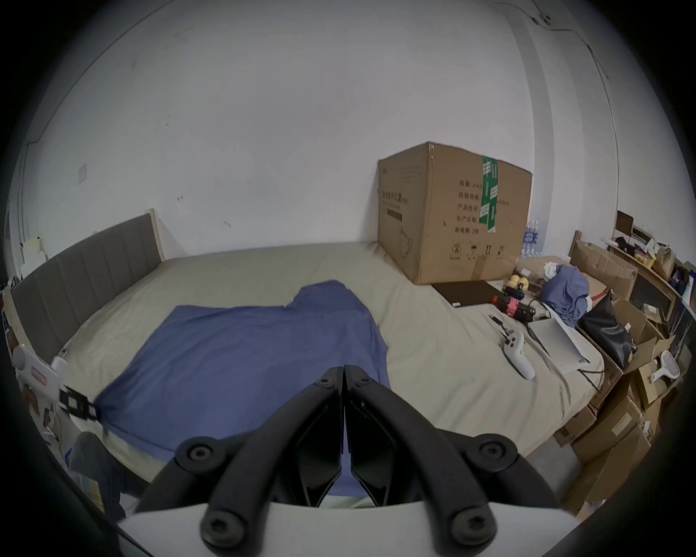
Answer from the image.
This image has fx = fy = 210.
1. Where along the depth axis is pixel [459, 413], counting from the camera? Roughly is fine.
285 millimeters
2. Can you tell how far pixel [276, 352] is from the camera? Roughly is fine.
440 millimeters
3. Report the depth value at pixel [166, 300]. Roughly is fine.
643 millimeters
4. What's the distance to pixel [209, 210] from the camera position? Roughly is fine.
1045 millimeters
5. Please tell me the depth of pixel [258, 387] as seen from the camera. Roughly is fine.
350 millimeters
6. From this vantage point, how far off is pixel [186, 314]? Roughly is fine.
556 millimeters
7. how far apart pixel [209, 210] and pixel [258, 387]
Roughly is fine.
1163 millimeters
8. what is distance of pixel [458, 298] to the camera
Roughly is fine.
624 millimeters
